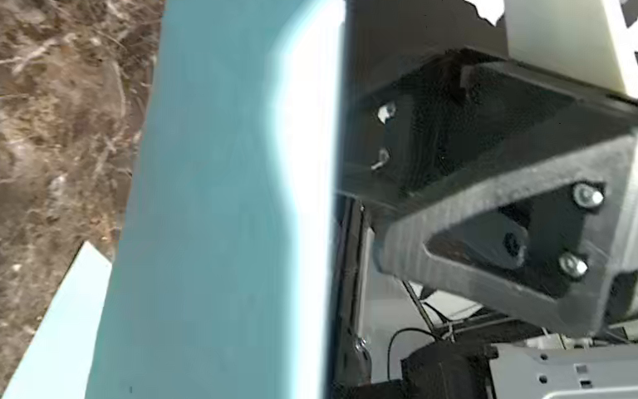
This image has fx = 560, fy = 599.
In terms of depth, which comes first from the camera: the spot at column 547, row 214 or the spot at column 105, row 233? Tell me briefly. The spot at column 547, row 214.
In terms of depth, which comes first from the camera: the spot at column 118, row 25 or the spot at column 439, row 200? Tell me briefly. The spot at column 439, row 200.
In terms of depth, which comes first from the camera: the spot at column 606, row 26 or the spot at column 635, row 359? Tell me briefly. The spot at column 606, row 26.
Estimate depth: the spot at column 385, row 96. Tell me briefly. Its depth is about 20.1 centimeters.
